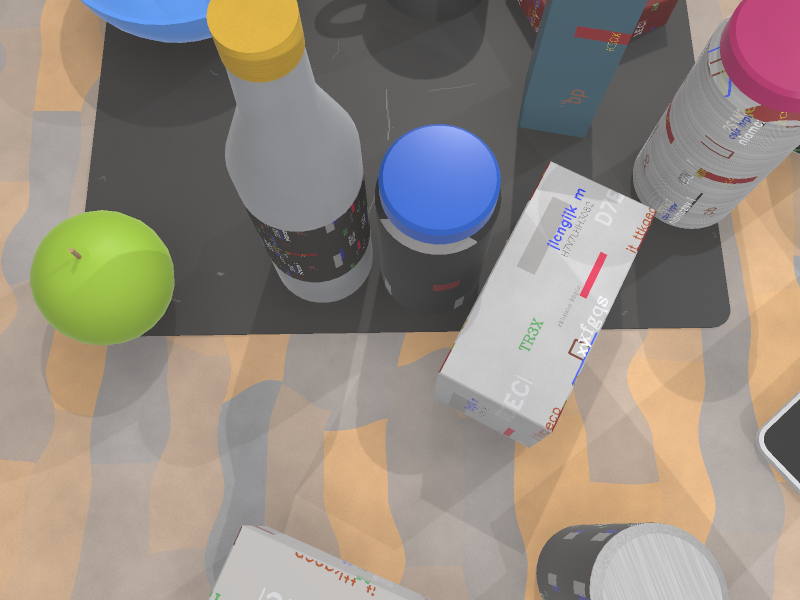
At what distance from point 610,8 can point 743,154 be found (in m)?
0.097

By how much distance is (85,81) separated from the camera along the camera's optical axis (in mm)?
509

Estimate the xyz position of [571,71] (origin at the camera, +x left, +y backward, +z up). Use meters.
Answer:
(-0.096, -0.428, 0.128)

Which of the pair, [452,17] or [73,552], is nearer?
[73,552]

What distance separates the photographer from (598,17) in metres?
0.382

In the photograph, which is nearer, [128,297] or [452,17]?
[128,297]

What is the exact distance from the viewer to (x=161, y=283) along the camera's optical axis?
419 millimetres

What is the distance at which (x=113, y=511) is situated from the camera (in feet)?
1.409

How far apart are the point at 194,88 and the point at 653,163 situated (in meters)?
0.295

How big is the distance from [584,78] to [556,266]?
11.9cm

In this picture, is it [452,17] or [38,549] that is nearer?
[38,549]

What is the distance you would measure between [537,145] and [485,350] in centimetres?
17.5

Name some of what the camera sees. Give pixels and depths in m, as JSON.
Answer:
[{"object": "box", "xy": [543, 306], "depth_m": 0.384}]

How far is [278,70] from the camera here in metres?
0.258

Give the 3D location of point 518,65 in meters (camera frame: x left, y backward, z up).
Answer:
(-0.079, -0.509, 0.156)

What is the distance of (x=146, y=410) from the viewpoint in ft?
1.462

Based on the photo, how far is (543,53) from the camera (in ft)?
1.370

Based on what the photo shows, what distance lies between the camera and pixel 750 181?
0.407 m
